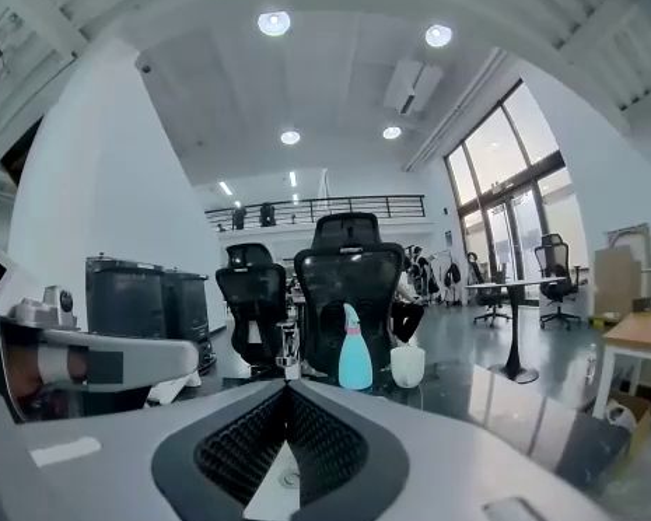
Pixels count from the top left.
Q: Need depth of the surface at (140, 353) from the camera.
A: Roughly 0.09 m.
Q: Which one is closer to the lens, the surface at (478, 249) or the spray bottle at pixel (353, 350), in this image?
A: Closer: the spray bottle at pixel (353, 350)
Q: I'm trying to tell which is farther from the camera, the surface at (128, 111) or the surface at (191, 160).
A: That's the surface at (191, 160).
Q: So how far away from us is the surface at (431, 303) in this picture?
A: It's 5.43 m away.
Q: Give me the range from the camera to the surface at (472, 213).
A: About 5.08 m from the camera.
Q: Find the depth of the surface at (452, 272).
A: It's about 5.10 m away.
